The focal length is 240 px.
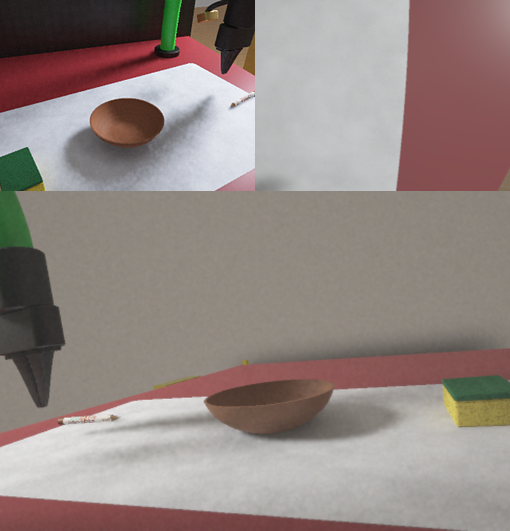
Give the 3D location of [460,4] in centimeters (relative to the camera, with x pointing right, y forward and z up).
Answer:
(5.1, 14.5, 6.0)

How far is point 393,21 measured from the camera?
146mm

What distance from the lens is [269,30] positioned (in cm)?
14.2

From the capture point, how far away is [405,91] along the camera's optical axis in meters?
0.160

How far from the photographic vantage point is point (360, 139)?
0.168 metres

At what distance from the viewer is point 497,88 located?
6.45 inches

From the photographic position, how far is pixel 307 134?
0.165m

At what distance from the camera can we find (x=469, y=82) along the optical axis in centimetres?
16.1

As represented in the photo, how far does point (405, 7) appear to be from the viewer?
0.473 ft

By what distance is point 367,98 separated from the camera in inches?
6.29
